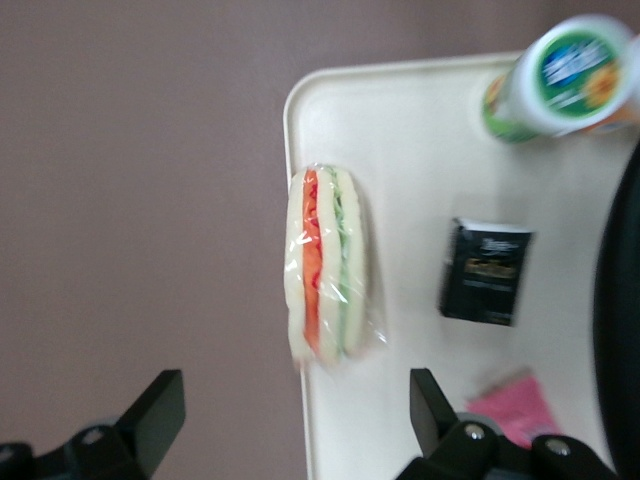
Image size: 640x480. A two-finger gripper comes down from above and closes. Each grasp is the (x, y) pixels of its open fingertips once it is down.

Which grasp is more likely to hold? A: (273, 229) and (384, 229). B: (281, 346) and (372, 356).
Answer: A

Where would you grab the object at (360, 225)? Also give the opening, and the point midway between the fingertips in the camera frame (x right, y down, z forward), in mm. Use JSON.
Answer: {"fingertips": [[277, 228], [380, 226]], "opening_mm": 80, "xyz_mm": [3, -10, 297]}

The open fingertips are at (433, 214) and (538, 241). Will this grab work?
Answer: Yes

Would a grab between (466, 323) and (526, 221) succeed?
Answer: Yes

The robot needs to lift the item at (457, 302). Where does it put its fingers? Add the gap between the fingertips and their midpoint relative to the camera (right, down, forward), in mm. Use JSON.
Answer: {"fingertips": [[427, 261], [526, 274]], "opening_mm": 74, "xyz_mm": [116, 21, 291]}

